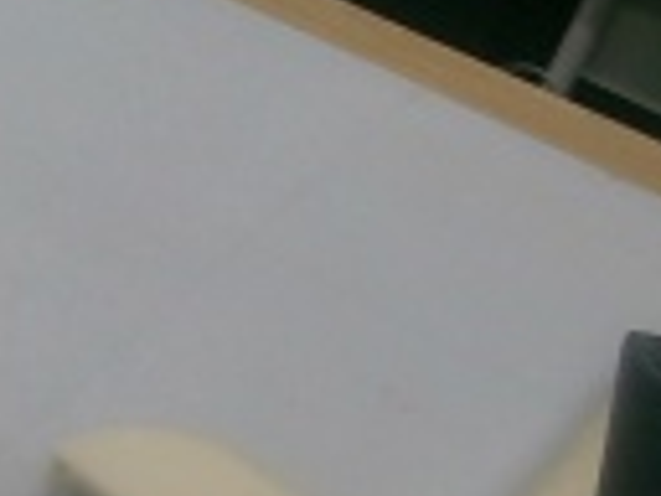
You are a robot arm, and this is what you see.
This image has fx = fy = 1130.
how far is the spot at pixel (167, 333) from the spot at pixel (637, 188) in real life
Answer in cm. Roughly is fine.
22 cm
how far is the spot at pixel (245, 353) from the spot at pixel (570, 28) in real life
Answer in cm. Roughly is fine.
153 cm
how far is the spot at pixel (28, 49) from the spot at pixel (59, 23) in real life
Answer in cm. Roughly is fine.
3 cm
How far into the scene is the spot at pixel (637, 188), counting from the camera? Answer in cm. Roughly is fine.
44 cm
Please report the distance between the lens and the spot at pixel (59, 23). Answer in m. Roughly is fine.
0.42 m
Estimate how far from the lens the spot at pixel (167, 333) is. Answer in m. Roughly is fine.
0.29 m
